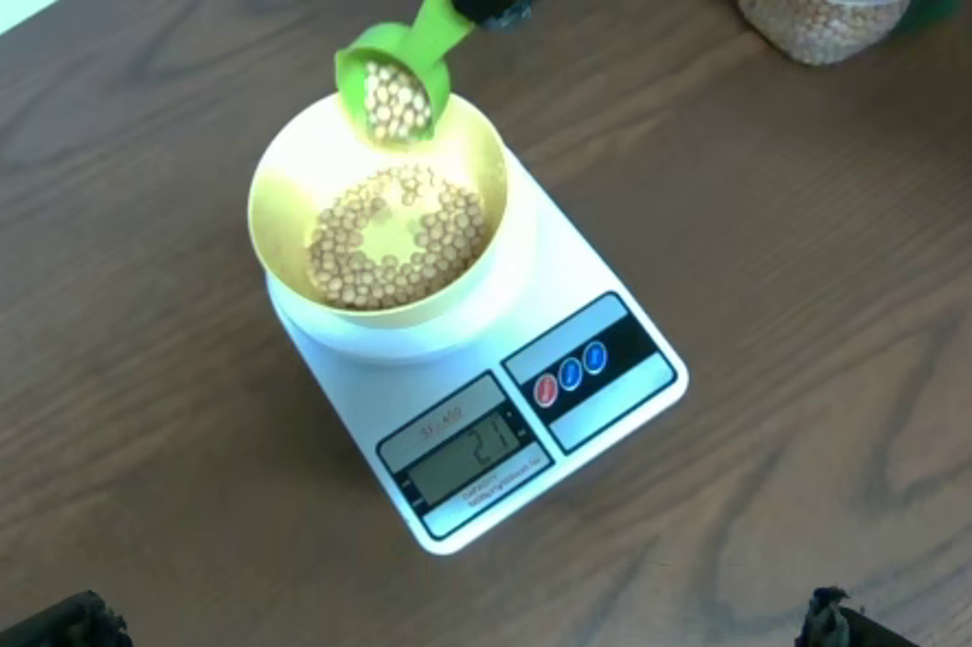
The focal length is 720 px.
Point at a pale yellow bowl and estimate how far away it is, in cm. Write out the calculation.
Pixel: (321, 161)
Endpoints: (248, 209), (505, 214)
Size in the image = √((505 - 248)² + (214 - 209)²) = 257 px
Real size ≈ 11.7 cm
Depth = focal length × real size / size in the image = 720 × 11.7 / 257 = 32.8 cm
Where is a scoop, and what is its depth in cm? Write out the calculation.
Pixel: (413, 44)
Endpoints: (351, 46), (449, 78)
Size in the image = √((449 - 351)² + (78 - 46)²) = 103 px
Real size ≈ 3.9 cm
Depth = focal length × real size / size in the image = 720 × 3.9 / 103 = 27.3 cm
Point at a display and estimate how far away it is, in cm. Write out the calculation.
Pixel: (488, 439)
Endpoints: (417, 489), (508, 428)
Size in the image = √((508 - 417)² + (489 - 428)²) = 110 px
Real size ≈ 5.2 cm
Depth = focal length × real size / size in the image = 720 × 5.2 / 110 = 34.0 cm
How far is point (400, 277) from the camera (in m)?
0.339
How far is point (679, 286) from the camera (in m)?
0.373
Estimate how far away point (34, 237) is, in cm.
43.3
